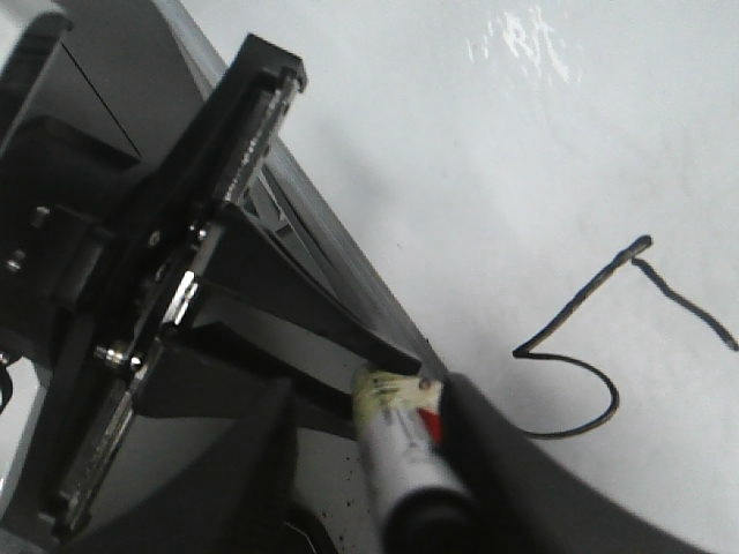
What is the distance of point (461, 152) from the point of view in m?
0.262

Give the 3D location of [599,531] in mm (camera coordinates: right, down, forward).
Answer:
(25, 30, 64)

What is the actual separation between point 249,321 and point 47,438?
60 mm

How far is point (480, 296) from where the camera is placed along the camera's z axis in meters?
0.262

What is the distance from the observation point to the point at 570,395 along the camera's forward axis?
9.33 inches

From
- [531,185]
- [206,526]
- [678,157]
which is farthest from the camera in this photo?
[531,185]

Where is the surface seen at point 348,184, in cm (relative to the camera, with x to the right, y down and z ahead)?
(-1.5, -4.5, 31.7)

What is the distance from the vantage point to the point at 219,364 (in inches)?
6.41

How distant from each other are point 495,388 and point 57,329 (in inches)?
7.16

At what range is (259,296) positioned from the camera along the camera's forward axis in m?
0.166

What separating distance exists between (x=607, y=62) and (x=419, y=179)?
0.323 ft

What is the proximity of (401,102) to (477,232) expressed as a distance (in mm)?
79

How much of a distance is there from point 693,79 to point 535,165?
6.3 cm

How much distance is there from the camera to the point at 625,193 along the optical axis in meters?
0.216

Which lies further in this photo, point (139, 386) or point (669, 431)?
point (669, 431)

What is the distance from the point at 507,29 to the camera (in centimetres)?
24.2

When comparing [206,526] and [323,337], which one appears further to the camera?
[323,337]

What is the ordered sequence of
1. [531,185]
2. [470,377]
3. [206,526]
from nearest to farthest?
[206,526] → [531,185] → [470,377]

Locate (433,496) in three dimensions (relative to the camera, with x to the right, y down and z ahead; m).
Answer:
(0.009, 0.035, 0.085)

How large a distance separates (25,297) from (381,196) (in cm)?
18.3

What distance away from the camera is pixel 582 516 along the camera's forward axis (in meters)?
0.067

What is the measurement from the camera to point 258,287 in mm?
165

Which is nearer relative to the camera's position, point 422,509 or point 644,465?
point 422,509
